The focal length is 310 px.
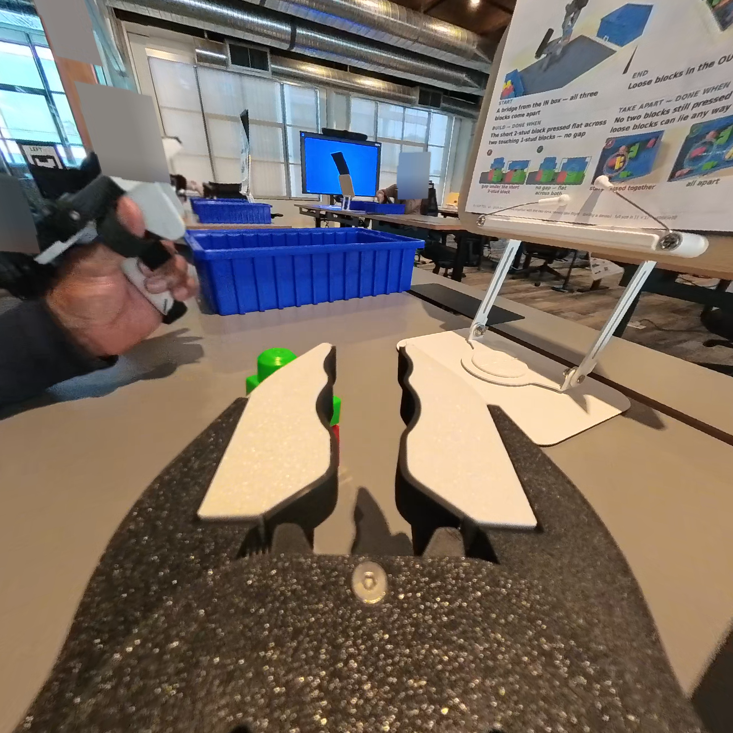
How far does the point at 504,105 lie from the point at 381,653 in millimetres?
476

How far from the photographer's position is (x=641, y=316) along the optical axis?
3.03 meters

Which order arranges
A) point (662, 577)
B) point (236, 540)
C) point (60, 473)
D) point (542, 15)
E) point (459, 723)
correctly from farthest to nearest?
point (542, 15)
point (60, 473)
point (662, 577)
point (236, 540)
point (459, 723)

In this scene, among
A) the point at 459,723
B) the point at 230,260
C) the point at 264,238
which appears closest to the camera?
the point at 459,723

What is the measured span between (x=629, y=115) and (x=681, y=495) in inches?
12.04

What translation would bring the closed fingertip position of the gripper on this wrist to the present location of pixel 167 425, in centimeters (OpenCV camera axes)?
(-17.0, 5.8, 11.8)

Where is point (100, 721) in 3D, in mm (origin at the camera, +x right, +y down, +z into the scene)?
(-32, 42, 37)

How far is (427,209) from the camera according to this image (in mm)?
3998

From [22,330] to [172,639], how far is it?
0.33 metres

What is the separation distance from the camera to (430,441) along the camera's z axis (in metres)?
0.08

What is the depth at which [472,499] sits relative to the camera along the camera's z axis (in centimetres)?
6.8

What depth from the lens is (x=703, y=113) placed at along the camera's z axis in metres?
0.22

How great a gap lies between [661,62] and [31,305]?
537 millimetres

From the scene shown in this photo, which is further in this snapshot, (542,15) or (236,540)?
(542,15)

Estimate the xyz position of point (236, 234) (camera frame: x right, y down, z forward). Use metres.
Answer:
(-0.281, -0.285, 0.664)

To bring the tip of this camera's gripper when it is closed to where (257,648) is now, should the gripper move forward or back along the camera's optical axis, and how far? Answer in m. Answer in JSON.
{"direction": "back", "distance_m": 0.102}

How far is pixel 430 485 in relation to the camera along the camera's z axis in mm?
70

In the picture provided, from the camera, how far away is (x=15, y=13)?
11.699 feet

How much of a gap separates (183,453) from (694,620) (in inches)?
9.71

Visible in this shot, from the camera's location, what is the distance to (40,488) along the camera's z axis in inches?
8.04

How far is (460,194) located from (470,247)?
2.70 metres

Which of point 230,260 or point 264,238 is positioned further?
point 264,238

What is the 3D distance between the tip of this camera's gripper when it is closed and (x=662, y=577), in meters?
0.21

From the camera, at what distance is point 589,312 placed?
309.1cm

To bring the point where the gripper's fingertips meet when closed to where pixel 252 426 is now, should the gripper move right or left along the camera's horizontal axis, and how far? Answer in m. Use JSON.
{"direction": "left", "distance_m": 0.032}

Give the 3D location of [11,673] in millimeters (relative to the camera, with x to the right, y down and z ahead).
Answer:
(-147, 127, 127)
